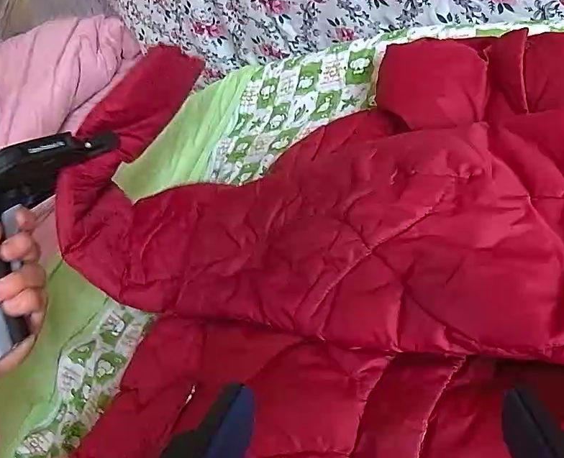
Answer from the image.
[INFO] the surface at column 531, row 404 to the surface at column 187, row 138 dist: 70 centimetres.
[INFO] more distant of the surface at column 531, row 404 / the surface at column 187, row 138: The surface at column 187, row 138.
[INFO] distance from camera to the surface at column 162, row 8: 65 centimetres.
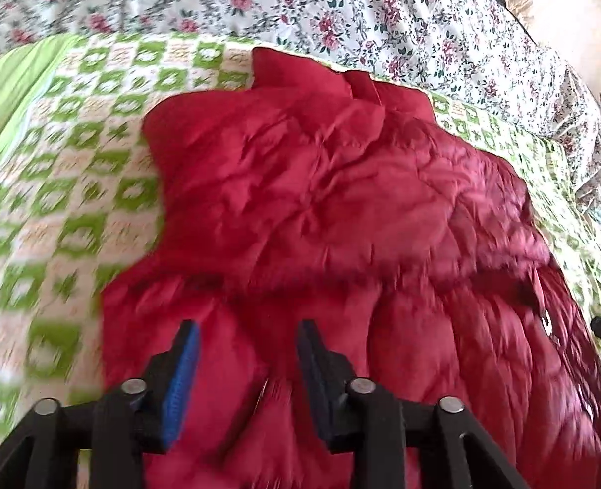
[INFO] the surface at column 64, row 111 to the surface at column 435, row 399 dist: 45 centimetres.
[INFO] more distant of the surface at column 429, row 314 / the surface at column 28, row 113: The surface at column 28, row 113.
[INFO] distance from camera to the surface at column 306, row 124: 21 centimetres.
